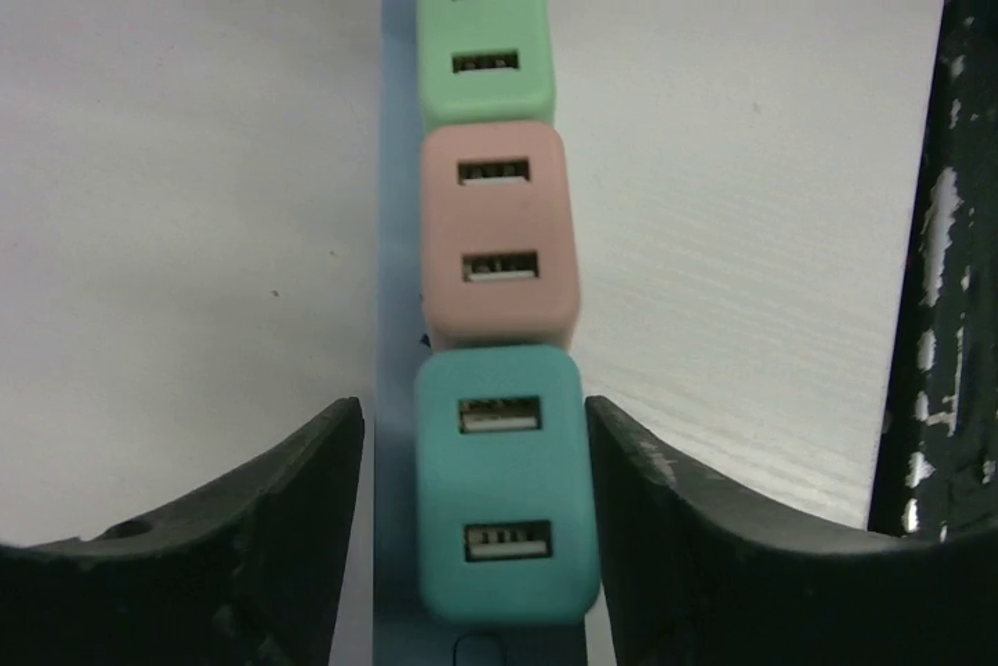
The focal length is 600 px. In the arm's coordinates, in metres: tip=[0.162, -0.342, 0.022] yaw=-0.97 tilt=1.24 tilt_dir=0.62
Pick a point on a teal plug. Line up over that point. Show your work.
Teal plug: pixel (506, 479)
Going straight down, the gripper lands at: (472, 410)
Gap right in the image ≈ 0.009 m
Gap up in the image ≈ -0.024 m
Image right, in the arm's axes = (cos(yaw), sin(yaw)) = (cos(-0.97), sin(-0.97)) = (0.565, -0.825)
Image up, in the arm's axes = (-sin(yaw), cos(yaw)) = (0.825, 0.565)
Move = gap right × image right + gap up × image up = 0.009 × (0.565, -0.825) + (-0.024) × (0.825, 0.565) = (-0.015, -0.021) m
Target = tip + move = (0.162, -0.342) + (-0.015, -0.021) = (0.147, -0.363) m
Length of the move = √((-0.015)² + (-0.021)²) = 0.026 m
Lined up before the move (within 0.02 m)? 0.026 ≥ 0.02, so no
